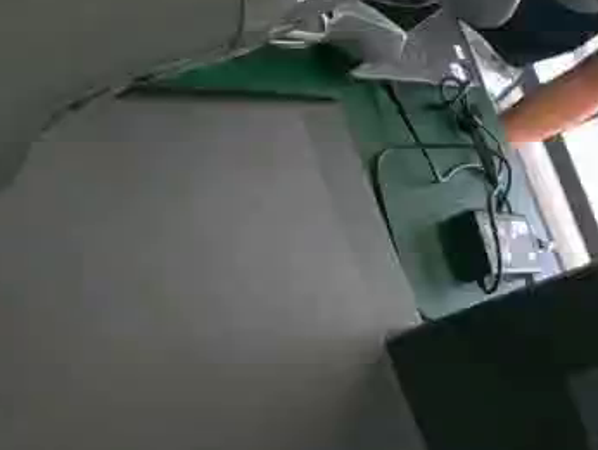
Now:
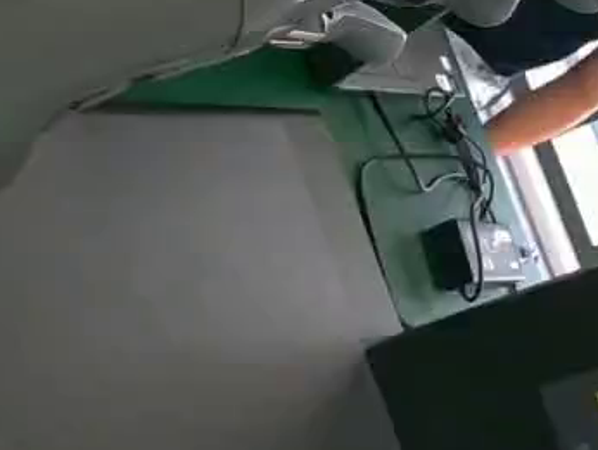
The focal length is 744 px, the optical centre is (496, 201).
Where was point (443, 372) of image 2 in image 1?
[465, 366]
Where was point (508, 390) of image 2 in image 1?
[534, 383]
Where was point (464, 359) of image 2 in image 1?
[487, 351]
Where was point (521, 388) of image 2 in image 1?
[546, 381]
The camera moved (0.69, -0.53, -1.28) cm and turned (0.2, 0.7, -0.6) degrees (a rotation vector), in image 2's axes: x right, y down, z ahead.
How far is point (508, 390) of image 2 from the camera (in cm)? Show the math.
Same point in image 1: (534, 383)
Lens distortion: small
With the camera's turn undone = (534, 383) rotated by (-0.2, -0.7, 0.6) degrees = (523, 386)
Parallax in x = 523 − 508 = 15 px
Pixels from centre = 523 − 496 = 27 px
Depth = (focal length × move right − pixels from centre × move ahead) ÷ parallax = (744 × 0.69 − 27 × (-1.28)) ÷ 15 = (513.36 − (-34.56)) ÷ 15 = 547.92 ÷ 15 = 36.5 cm
